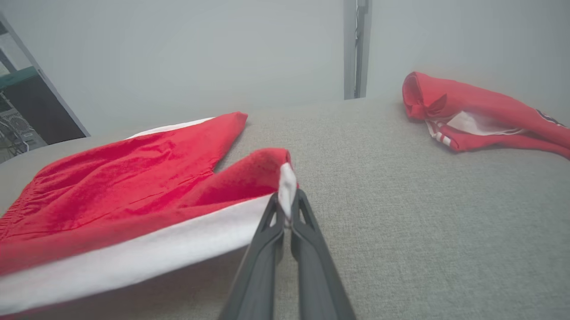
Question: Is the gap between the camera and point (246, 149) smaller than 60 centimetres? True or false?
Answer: True.

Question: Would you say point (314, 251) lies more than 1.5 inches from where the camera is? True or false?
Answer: True.

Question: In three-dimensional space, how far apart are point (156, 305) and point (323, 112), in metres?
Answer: 0.341 metres.

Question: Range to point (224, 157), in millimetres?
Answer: 296 millimetres.

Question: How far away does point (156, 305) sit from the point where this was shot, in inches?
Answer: 6.4 inches.

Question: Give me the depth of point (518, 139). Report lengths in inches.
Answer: 9.2 inches.

